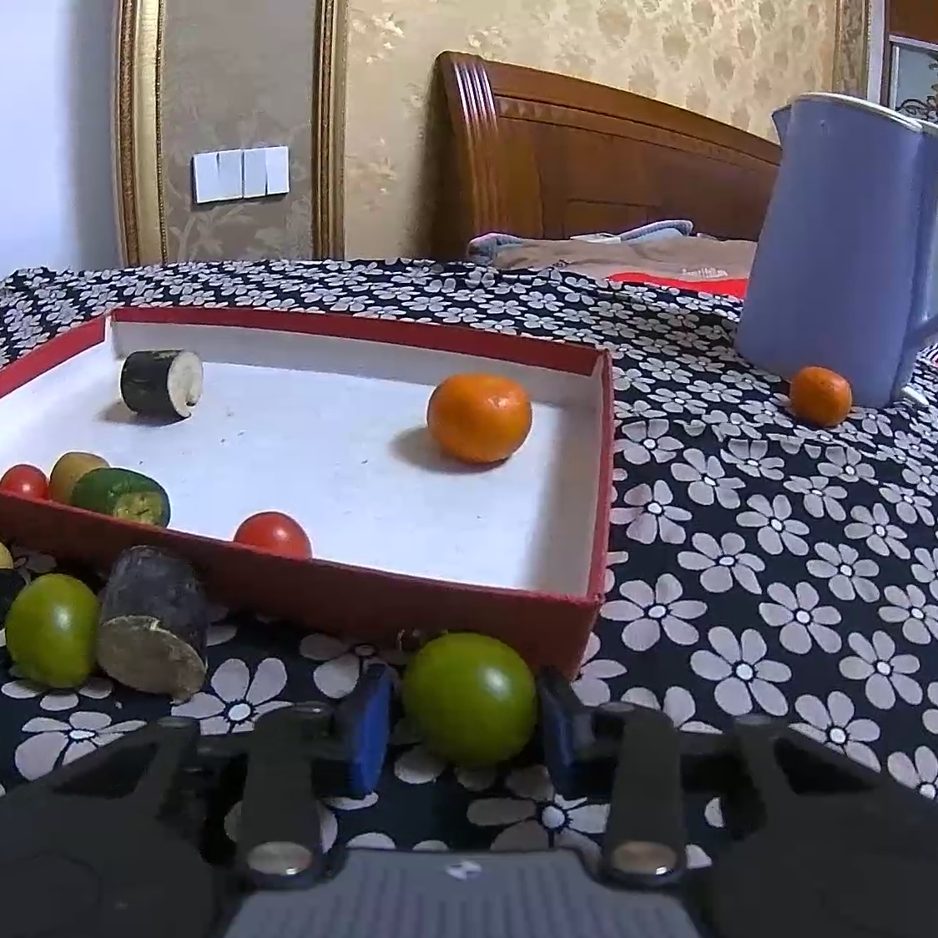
the small orange at (477, 412) physical width: 4.4 cm
nearer to lens (the small orange at (477, 412) / the green fruit at (468, 691)): The green fruit
distance from camera to the tall blue jug: 36.6 cm
the small orange at (477, 412) / the green fruit at (468, 691) distance: 15.1 cm
